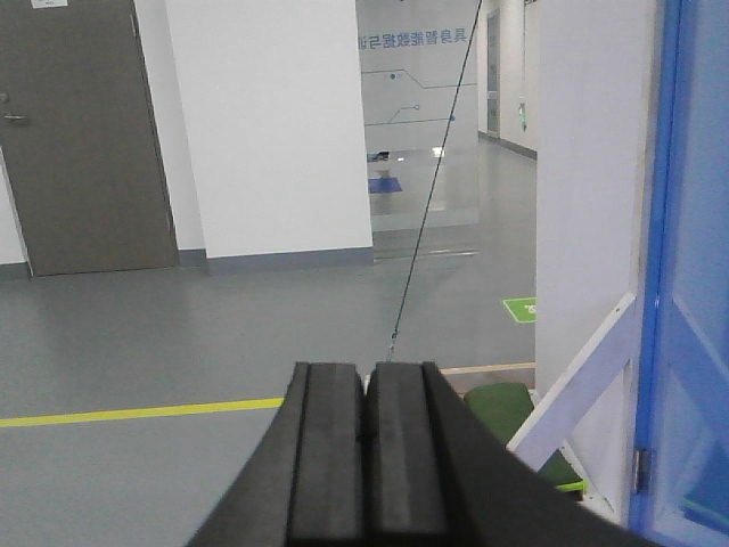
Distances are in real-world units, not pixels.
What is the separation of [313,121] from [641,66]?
7.315ft

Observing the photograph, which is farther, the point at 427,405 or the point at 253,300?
the point at 253,300

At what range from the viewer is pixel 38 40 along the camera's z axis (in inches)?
124.28

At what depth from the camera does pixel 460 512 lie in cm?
7.4

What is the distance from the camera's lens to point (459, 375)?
1836 millimetres

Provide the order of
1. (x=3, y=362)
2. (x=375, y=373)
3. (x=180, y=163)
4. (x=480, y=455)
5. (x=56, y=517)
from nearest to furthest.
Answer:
(x=480, y=455) < (x=375, y=373) < (x=56, y=517) < (x=3, y=362) < (x=180, y=163)

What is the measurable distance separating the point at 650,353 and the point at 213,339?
72.16 inches

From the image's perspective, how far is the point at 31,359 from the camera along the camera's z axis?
2.41 metres

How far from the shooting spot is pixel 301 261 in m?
3.29

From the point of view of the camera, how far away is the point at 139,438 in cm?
179.0

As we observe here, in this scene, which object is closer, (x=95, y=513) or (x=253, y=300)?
(x=95, y=513)

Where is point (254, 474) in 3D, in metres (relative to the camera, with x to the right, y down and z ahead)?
(-0.016, 0.032, 0.081)

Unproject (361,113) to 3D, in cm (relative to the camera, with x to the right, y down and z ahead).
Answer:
(-1.0, -76.4, 305.6)

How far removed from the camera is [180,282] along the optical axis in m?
3.22

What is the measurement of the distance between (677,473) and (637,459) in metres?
0.22

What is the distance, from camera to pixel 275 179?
3.16 metres

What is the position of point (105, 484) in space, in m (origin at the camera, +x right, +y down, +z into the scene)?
(-0.723, 0.649, 1.586)

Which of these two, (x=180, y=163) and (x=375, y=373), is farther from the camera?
(x=180, y=163)

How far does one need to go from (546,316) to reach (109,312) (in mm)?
2192

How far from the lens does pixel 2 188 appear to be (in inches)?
133.48

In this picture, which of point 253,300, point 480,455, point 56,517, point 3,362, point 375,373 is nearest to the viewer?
point 480,455

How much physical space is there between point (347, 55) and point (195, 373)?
179.8 centimetres

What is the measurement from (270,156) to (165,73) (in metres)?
0.79
